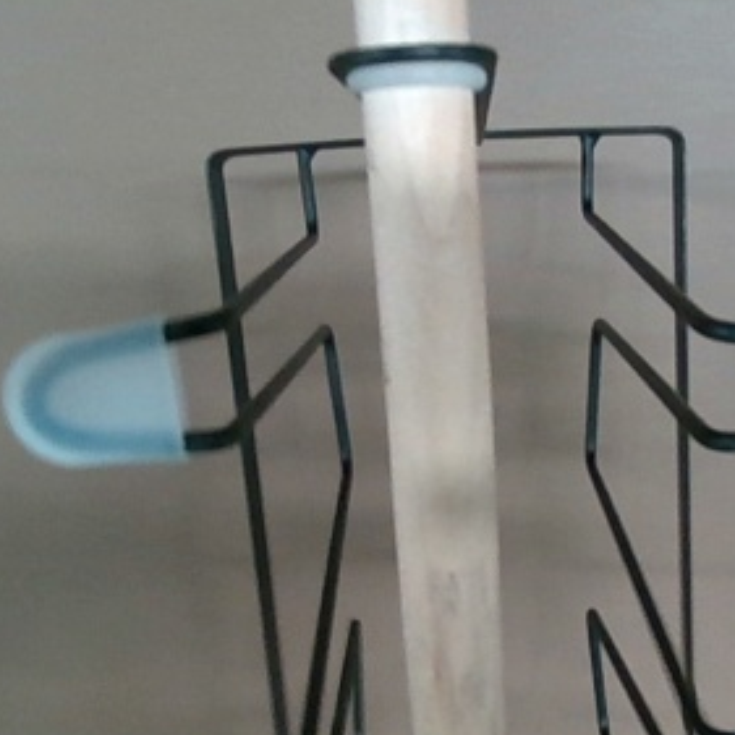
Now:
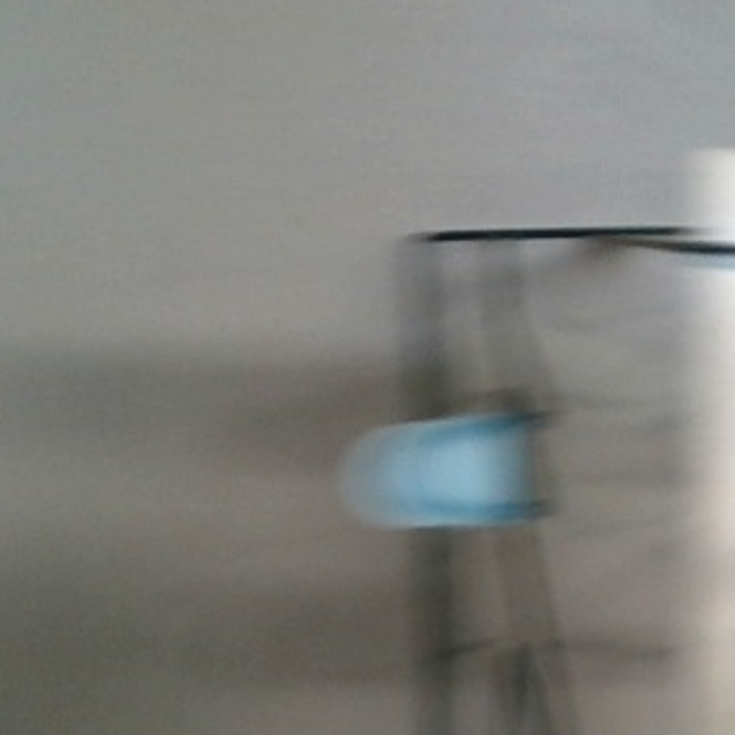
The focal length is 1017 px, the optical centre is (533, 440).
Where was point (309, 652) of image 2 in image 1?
[549, 543]
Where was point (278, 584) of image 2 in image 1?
[525, 484]
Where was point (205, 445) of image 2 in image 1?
hidden
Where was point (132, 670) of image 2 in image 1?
[393, 560]
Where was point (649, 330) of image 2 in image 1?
out of view
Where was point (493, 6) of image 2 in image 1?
out of view
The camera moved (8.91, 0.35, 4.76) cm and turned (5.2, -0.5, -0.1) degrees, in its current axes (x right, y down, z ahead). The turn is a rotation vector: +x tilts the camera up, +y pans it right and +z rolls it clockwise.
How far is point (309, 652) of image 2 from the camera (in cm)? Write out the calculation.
Match in image 1: (549, 543)
Lens distortion: small
Corrected for the turn = (549, 543) rotated by (-5.2, 0.5, 0.1) degrees = (558, 637)
Parallax in x = 558 - 309 = 249 px
Pixels from centre = 558 - 533 = 25 px
Depth = (focal length * move right - pixels from centre * move ahead) / parallax = (1017 * 8.91 - 25 * 4.76) / 249 = (9061.47 - 119) / 249 = 8942.47 / 249 = 35.9 cm
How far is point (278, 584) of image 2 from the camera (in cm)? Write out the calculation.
Match in image 1: (525, 484)
Lens distortion: small
Corrected for the turn = (525, 484) rotated by (-5.2, 0.5, 0.1) degrees = (534, 577)
Parallax in x = 534 - 278 = 256 px
Pixels from centre = 534 - 533 = 1 px
Depth = (focal length * move right - pixels from centre * move ahead) / parallax = (1017 * 8.91 - 1 * 4.76) / 256 = (9061.47 - 4.76) / 256 = 9056.71 / 256 = 35.4 cm
